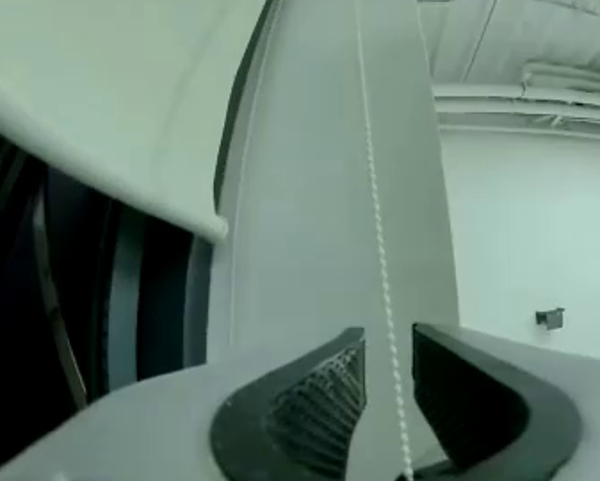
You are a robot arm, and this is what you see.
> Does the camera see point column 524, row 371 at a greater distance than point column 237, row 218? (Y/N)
N
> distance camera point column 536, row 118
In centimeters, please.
approximately 133.8 cm
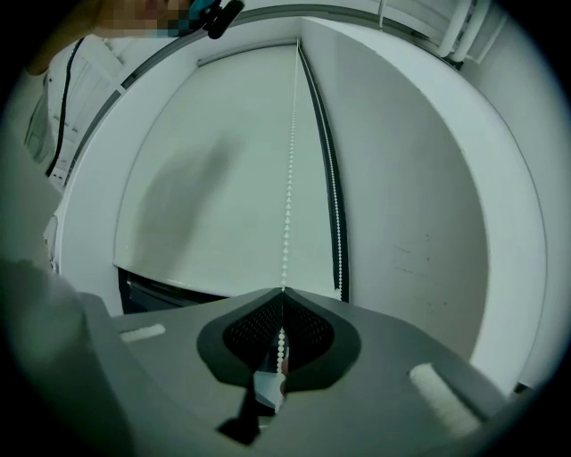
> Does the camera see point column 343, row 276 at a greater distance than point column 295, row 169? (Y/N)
N
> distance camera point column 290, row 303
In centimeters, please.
approximately 9.3 cm
